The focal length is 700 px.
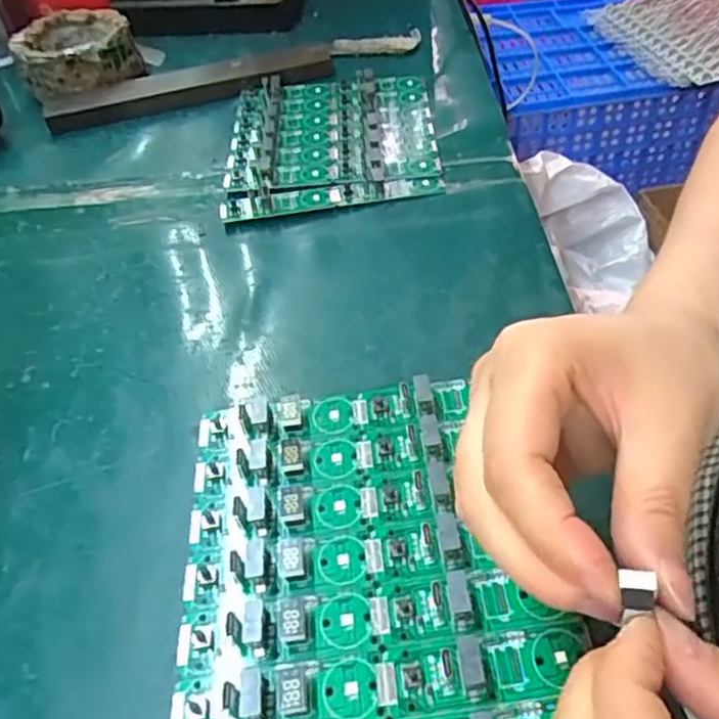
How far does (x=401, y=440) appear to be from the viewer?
293mm

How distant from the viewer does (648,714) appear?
14.0cm

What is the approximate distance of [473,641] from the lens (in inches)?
9.06

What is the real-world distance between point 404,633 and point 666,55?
1155 millimetres

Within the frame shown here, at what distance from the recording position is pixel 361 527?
27.2 cm

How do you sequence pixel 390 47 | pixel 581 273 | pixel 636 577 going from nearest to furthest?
pixel 636 577 < pixel 390 47 < pixel 581 273

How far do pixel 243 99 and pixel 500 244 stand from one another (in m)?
0.23

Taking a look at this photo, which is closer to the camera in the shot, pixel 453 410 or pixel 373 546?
pixel 373 546

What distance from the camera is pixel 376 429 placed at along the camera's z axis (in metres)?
0.30

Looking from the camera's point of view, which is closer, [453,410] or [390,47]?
[453,410]

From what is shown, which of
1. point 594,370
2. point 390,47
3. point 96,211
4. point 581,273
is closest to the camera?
point 594,370

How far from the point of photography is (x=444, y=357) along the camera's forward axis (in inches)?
13.34

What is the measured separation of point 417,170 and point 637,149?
88.2 cm

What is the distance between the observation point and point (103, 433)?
33.3 centimetres

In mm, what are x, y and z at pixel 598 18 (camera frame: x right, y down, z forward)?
(453, -645, 1242)

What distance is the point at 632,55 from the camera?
3.722 feet

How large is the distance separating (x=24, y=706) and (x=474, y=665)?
15.8 cm

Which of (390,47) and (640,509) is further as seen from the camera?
(390,47)

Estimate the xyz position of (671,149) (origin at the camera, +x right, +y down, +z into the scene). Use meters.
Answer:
(0.549, -0.369, 1.167)

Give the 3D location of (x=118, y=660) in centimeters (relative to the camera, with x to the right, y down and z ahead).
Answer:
(-8.7, 10.8, 26.8)

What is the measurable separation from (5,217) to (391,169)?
0.24m

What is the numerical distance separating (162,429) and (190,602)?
9.3cm

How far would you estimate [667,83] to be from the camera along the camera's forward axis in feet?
3.50
